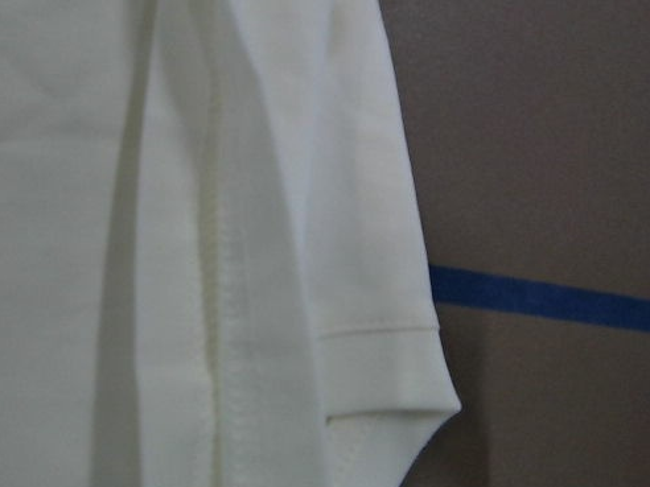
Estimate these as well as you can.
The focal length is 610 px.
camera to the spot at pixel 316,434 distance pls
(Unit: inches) 5.5 in
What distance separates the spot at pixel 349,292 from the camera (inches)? 6.0 in
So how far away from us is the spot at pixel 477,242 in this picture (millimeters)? 168 mm
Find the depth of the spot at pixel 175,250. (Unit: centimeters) 13.8 cm
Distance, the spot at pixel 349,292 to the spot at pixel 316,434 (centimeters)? 3.5 cm
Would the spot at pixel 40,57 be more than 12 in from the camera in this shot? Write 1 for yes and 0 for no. 0
